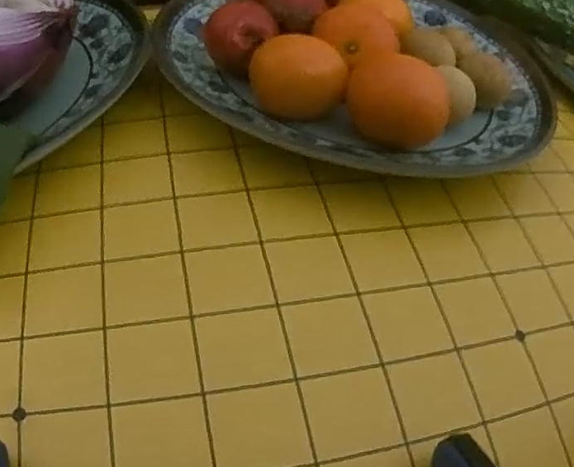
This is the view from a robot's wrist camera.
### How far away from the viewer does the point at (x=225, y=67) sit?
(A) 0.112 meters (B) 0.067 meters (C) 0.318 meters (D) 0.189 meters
D

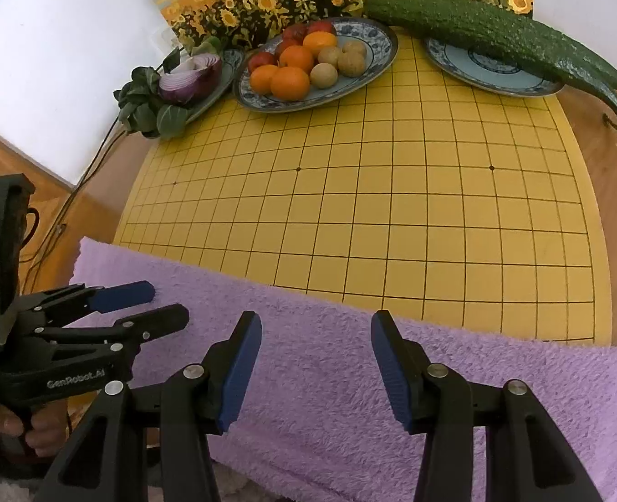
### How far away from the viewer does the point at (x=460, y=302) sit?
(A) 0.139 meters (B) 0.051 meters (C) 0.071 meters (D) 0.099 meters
A

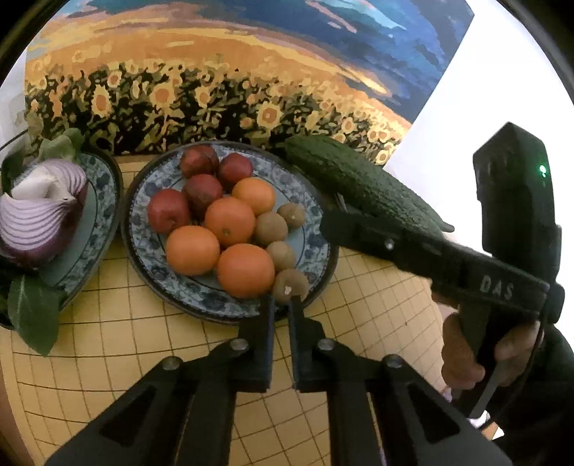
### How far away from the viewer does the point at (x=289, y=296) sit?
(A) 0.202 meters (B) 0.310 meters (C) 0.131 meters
C

